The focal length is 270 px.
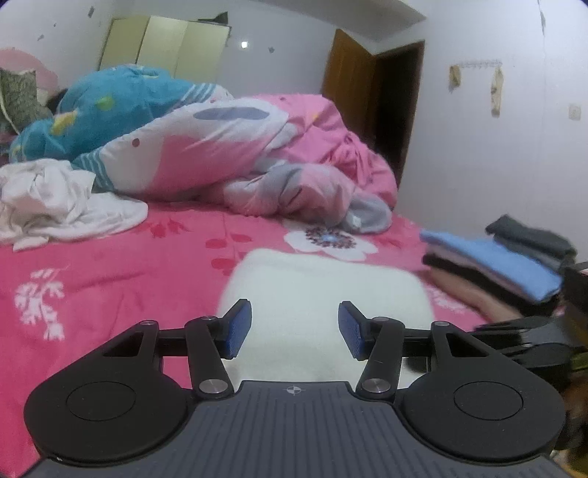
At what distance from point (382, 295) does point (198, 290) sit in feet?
0.732

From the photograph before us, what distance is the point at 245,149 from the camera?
672mm

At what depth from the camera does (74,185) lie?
1.383 feet

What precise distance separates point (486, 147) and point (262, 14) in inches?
90.63

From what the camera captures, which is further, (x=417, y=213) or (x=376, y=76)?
(x=376, y=76)

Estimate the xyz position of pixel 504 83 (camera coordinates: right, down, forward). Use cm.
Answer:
(134.0, -102.9, 116.3)

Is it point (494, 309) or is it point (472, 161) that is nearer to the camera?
point (494, 309)

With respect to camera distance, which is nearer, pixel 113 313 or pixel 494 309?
pixel 113 313

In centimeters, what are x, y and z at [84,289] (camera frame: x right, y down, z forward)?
(-25.3, 5.5, 25.7)

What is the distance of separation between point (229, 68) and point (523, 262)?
2593 mm

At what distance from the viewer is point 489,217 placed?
1400 mm

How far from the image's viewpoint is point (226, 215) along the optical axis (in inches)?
26.46

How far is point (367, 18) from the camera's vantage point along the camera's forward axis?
88.29 inches

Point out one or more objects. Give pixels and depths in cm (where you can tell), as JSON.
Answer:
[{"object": "door", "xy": [371, 96], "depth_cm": 255.6}, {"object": "pink bedspread", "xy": [110, 279], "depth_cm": 29.6}, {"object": "folded white fluffy garment", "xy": [323, 291]}, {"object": "bunched quilt", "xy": [228, 147], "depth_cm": 64.0}]

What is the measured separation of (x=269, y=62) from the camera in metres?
2.213

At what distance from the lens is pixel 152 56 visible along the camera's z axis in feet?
5.004

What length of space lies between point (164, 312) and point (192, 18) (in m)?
2.678

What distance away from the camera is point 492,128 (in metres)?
1.325
